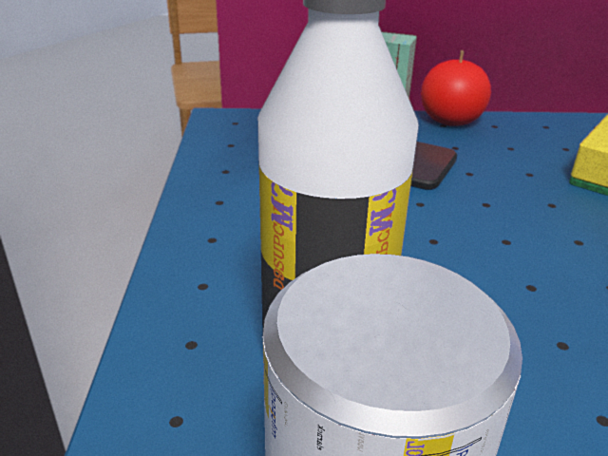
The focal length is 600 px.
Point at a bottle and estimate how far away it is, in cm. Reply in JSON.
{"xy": [333, 147], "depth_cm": 21.5}
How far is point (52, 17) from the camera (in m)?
3.921
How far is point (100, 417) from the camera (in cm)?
27.6
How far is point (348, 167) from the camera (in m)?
0.219
